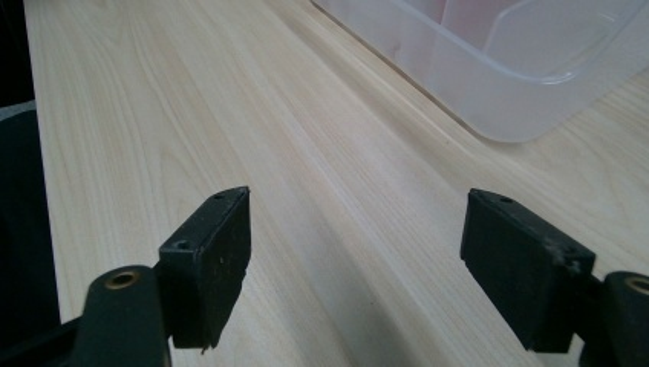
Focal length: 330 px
Q1. What is the true 3D distance from point [146, 343] to point [348, 32]? Tell me briefly.
A1. Somewhere around 23.4 cm.

Q2. Depth check: is point [195, 123] in front of point [150, 205] from the camera's point of view? Reply YES or NO.
A2. NO.

Q3. Given point [146, 343] and point [617, 220], return the one farther from the camera. Tell me briefly.
A3. Point [617, 220], I'd say.

Q4. distance from camera to point [348, 32]? Answer in a sentence.
A4. Its depth is about 23.8 cm.

Q5. ok so point [565, 243] and point [293, 230], which one is further away from the camera in this shot
Answer in a sentence.
A5. Point [293, 230] is further away.

